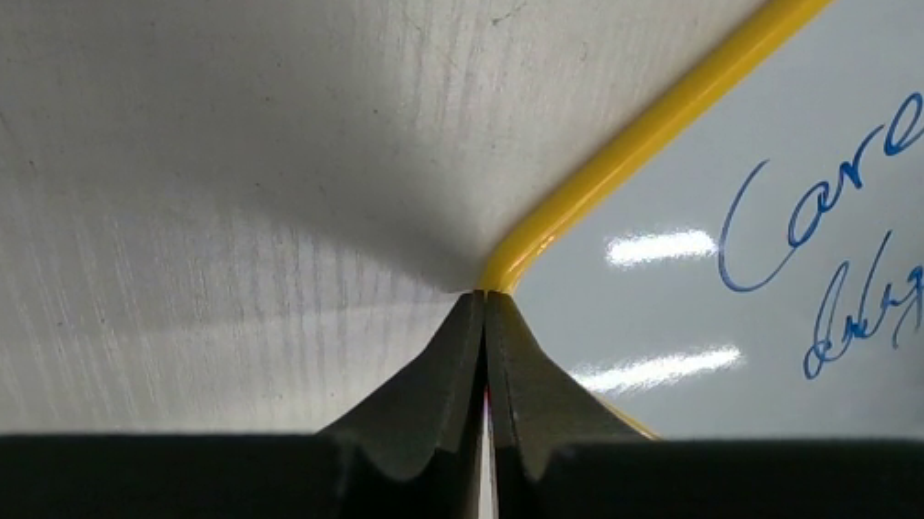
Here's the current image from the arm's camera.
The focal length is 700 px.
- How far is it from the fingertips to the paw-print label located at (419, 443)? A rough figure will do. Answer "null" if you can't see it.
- null
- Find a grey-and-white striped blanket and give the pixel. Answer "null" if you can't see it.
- null
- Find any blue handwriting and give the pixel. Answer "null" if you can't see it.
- (868, 292)
